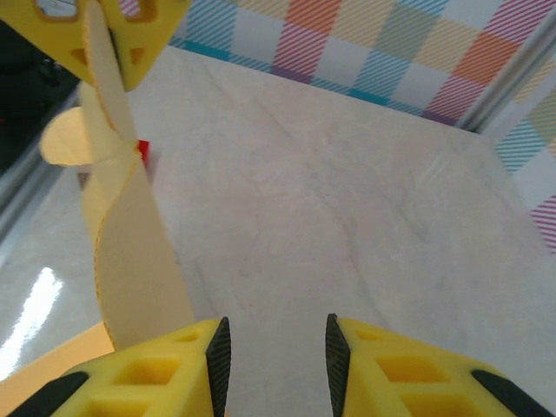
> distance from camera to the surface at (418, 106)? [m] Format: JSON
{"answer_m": 0.740}
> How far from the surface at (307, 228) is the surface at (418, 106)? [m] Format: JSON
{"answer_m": 0.481}
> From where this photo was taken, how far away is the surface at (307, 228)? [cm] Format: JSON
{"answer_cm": 43.1}
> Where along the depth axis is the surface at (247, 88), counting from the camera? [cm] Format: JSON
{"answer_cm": 58.8}
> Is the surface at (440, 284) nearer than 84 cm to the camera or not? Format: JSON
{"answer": true}
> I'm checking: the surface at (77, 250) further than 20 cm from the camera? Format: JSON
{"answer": true}
